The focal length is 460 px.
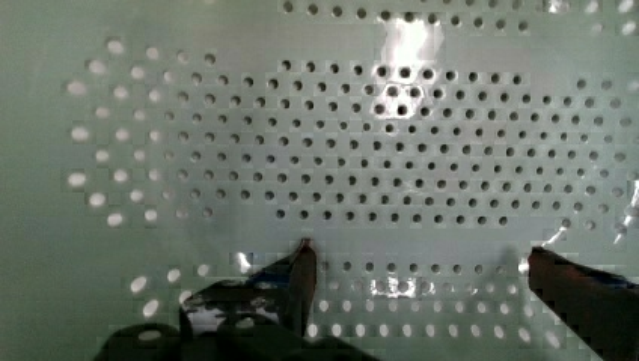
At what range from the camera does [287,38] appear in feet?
0.56

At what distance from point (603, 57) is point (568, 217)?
2.37 inches

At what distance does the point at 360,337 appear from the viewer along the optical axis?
18.3 centimetres

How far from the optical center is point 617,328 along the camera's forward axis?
12.2cm

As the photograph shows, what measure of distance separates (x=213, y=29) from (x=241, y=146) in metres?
0.04

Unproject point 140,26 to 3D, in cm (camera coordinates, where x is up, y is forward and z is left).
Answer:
(5.4, 16.8, 6.7)

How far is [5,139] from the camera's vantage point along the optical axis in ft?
0.55

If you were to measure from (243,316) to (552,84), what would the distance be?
5.48 inches

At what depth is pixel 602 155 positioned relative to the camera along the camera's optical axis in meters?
0.17

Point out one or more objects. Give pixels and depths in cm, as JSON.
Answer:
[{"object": "strainer", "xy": [339, 142], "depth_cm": 17.4}]

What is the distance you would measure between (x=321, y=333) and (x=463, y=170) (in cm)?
8.4

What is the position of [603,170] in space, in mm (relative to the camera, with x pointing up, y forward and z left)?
(2, 176, -105)

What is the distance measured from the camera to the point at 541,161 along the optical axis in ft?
0.57

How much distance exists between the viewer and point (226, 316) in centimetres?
10.3

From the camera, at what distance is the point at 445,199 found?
177 mm
